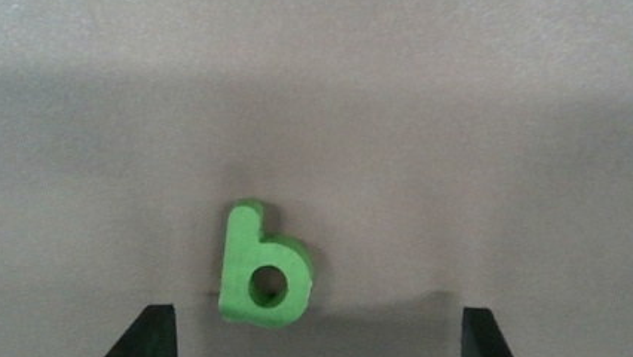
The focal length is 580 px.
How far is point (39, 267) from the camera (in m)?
0.16
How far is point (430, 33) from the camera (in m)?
0.15
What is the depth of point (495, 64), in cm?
15.1
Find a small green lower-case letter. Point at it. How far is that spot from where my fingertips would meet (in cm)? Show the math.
Where the fingertips would meet: at (317, 347), depth ~ 16.4 cm
Small green lower-case letter: at (251, 250), depth ~ 14.9 cm
Forward = object depth - fingertip depth = 14.9 - 16.4 = -1.5 cm
Right of the fingertips ~ -1.6 cm
Down from the fingertips ~ -3.1 cm
Total distance = sqrt(forward**2 + right**2 + down**2) = sqrt((-1.5)**2 + (-1.6)**2 + (-3.1)**2) = 3.8 cm
